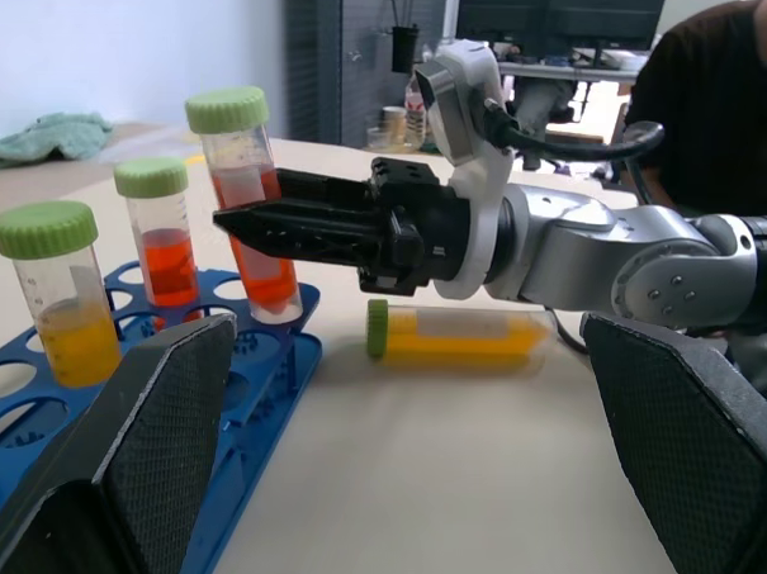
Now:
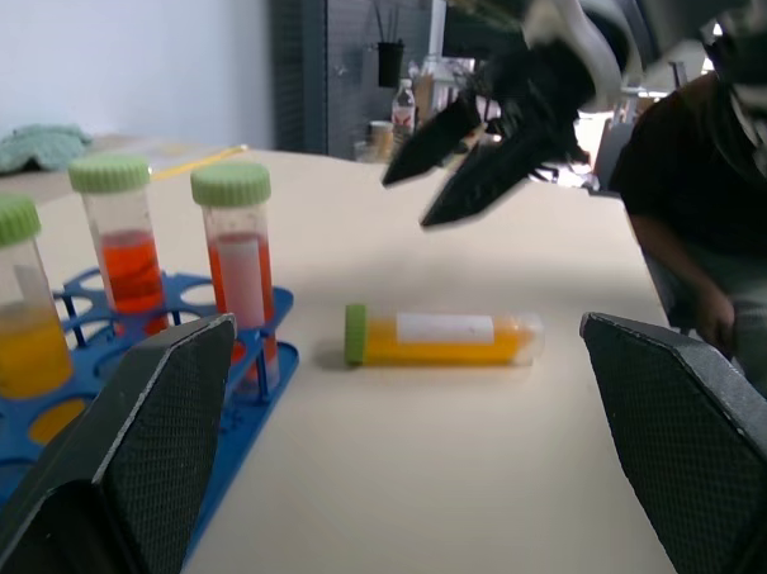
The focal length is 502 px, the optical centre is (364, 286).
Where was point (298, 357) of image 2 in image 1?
[321, 350]
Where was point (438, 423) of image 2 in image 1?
[455, 415]
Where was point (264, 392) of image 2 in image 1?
[293, 383]
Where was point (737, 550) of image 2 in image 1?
on the gripper
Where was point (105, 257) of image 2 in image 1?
[146, 255]
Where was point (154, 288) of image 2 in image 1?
[189, 283]
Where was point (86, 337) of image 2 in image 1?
[124, 331]
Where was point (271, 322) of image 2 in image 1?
[300, 317]
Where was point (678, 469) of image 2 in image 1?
on the gripper
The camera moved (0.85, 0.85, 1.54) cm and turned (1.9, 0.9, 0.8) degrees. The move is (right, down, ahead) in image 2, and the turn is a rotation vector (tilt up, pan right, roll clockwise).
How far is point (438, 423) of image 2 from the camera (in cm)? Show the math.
Match in image 1: (455, 415)
Lens distortion: small
Corrected for the turn = (455, 415) rotated by (-1.9, -0.9, -0.8) degrees = (450, 431)
Shift in x = 450 - 438 = 12 px
Pixels from centre = 450 - 364 = 86 px
Depth = (focal length * move right - pixels from centre * move ahead) / shift = (502 * 0.85 - 86 * 1.54) / 12 = (426.7 - 132.44) / 12 = 294.26 / 12 = 24.5 cm
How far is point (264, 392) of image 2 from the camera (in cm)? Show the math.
Match in image 1: (293, 383)
Lens distortion: small
Corrected for the turn = (293, 383) rotated by (-1.9, -0.9, -0.8) degrees = (286, 402)
Shift in x = 286 - 264 = 22 px
Pixels from centre = 286 - 364 = -78 px
Depth = (focal length * move right - pixels from centre * move ahead) / shift = (502 * 0.85 - (-78) * 1.54) / 22 = (426.7 - (-120.12)) / 22 = 546.82 / 22 = 24.9 cm
